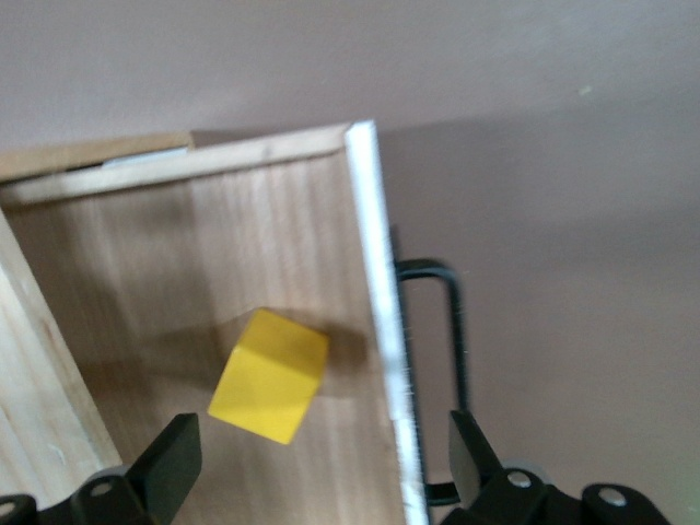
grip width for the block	4.3 cm
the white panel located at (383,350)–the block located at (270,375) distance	5.4 cm
